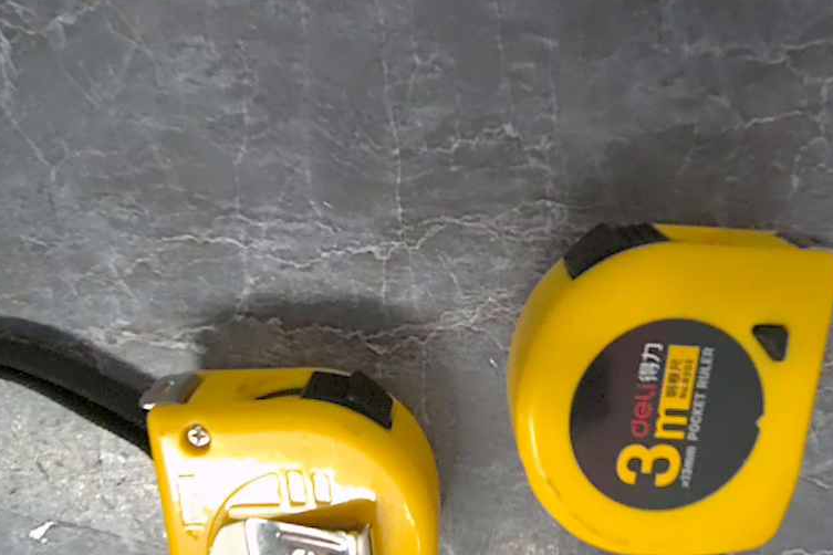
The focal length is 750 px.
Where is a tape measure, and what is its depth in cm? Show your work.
Position in the image: (666, 355)
Edge pixels: (628, 554), (692, 227)
Size in the image = sqrt((692 - 628)**2 + (554 - 227)**2) = 333 px
True size ~ 5.9 cm
Distance = focal length * true size / size in the image = 750 * 5.9 / 333 = 13.3 cm
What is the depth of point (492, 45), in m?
0.144
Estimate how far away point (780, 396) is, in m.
0.135
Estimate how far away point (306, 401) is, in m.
0.145
